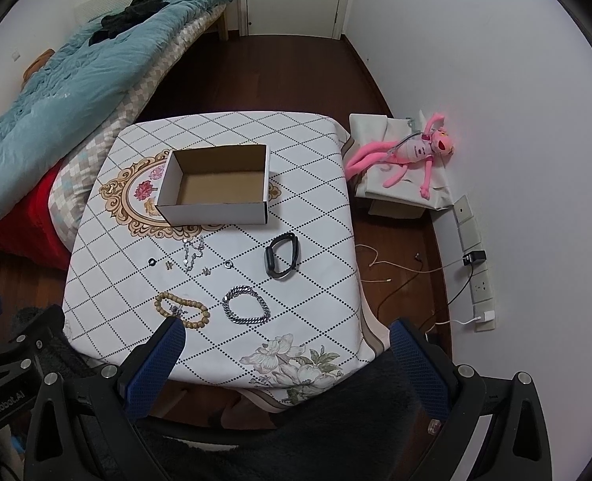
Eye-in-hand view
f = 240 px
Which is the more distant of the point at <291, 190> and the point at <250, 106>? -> The point at <250, 106>
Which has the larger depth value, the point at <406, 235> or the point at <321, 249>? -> The point at <406, 235>
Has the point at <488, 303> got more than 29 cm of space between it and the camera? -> Yep
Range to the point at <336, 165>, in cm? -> 47.8 cm
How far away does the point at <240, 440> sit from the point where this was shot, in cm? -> 29.6 cm
